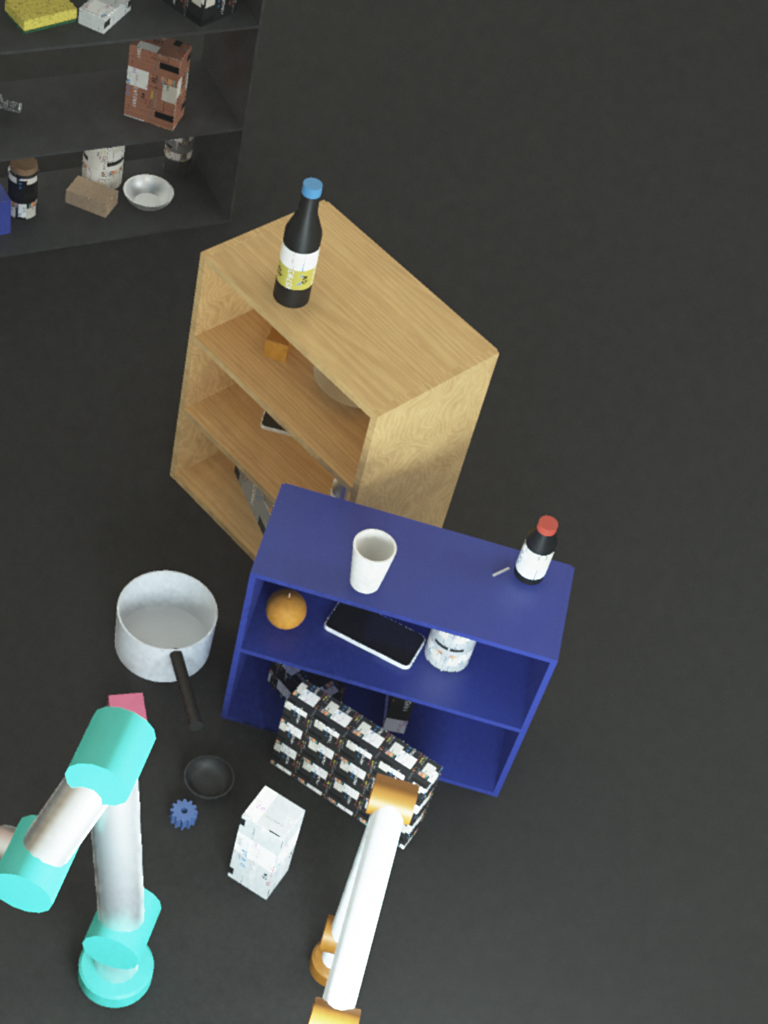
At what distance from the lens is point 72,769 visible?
2.10 meters

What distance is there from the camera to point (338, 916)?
2.49m

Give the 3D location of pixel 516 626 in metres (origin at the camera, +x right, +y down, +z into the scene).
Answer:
(0.203, 0.176, 2.629)

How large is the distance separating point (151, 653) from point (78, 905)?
17.41 inches

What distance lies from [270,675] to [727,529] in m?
1.03

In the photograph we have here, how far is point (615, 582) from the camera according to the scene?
3.26m

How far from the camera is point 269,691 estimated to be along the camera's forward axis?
293.4 cm

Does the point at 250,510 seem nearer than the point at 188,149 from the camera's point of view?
Yes

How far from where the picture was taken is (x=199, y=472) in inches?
127.00

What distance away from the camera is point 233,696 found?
9.560 feet

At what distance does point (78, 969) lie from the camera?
99.63 inches

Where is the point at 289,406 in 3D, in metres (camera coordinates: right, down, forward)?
(-0.159, -0.177, 2.877)

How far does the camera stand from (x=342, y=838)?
2.78 m

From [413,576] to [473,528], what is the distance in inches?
25.23

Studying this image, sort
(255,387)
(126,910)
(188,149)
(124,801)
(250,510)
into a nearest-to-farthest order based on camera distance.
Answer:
(124,801)
(126,910)
(255,387)
(250,510)
(188,149)

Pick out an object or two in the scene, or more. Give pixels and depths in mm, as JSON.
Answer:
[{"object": "phone", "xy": [375, 634], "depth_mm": 2802}]

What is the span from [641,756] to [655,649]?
0.806ft

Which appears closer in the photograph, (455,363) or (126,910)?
(126,910)
